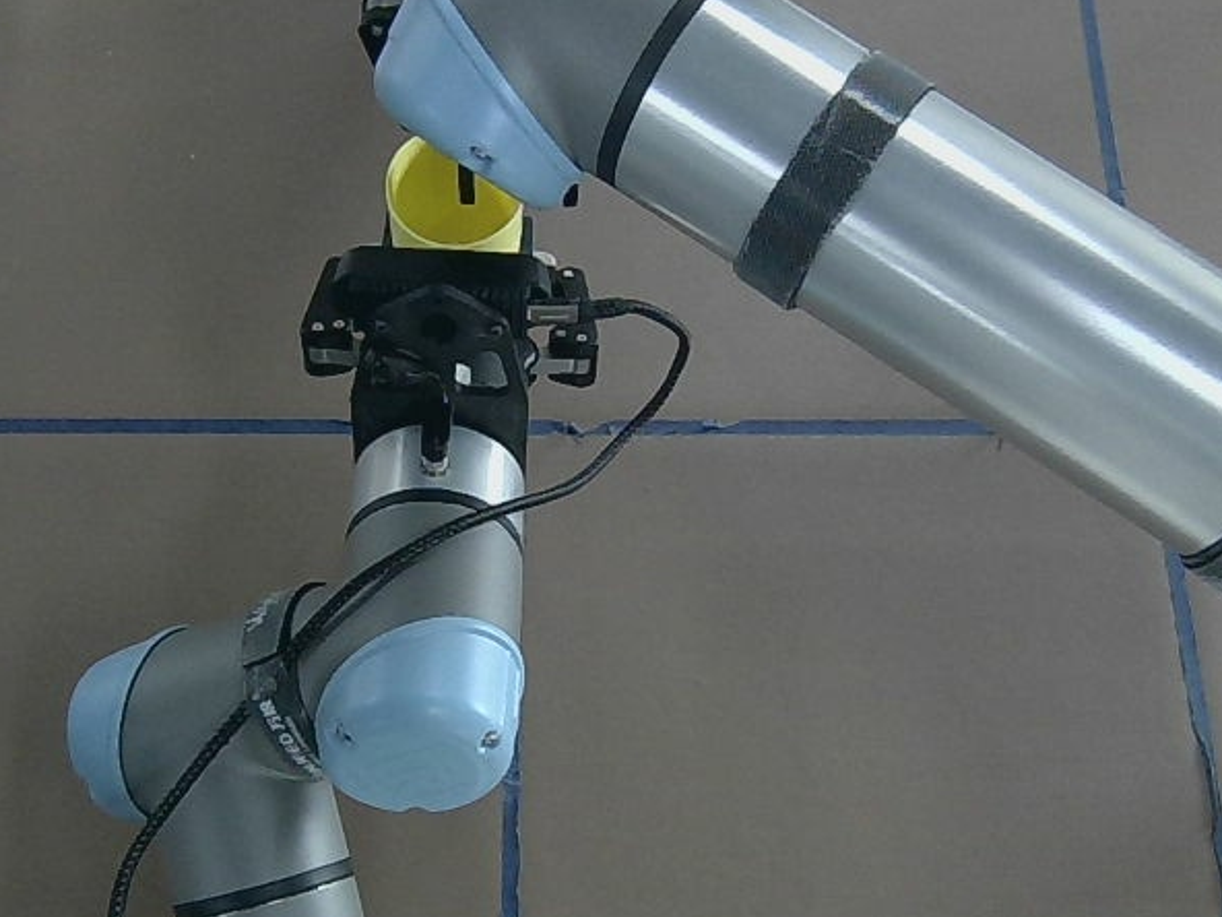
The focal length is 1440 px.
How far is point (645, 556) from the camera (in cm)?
86.7
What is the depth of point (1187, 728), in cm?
83.0
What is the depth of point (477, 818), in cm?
81.2
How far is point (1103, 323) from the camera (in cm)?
41.1
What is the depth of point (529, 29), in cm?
43.2
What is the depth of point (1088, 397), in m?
0.414
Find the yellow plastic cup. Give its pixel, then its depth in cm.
(428, 211), 73.9 cm
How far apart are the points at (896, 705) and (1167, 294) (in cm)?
45.3
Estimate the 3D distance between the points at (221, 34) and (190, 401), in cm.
29.1
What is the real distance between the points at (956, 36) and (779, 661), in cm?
48.8
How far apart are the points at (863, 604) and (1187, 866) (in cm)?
22.9
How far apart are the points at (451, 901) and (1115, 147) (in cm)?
66.9
